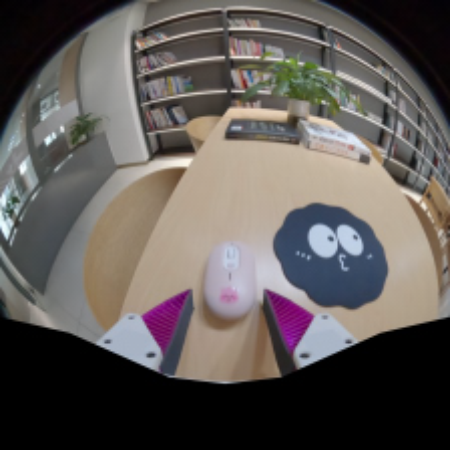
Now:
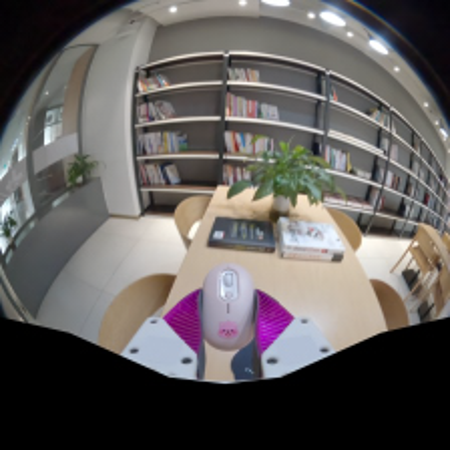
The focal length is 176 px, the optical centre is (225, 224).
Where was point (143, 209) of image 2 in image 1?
[152, 154]
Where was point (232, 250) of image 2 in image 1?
[253, 140]
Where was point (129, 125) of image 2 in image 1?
[131, 77]
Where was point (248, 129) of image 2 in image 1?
[254, 67]
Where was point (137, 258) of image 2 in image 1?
hidden
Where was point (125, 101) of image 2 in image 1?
[124, 59]
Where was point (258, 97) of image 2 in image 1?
[261, 40]
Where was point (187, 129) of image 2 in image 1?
[192, 72]
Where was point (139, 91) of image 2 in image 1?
[138, 48]
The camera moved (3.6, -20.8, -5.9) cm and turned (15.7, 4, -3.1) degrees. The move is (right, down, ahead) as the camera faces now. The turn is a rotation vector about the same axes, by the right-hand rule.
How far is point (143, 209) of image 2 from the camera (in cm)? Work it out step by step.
Match in image 1: (152, 154)
Lens distortion: too large to triangulate
Depth by eye ≈ 237.5 cm
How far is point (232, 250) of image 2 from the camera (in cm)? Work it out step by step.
Match in image 1: (253, 140)
Lens distortion: too large to triangulate
Depth by eye ≈ 63.7 cm
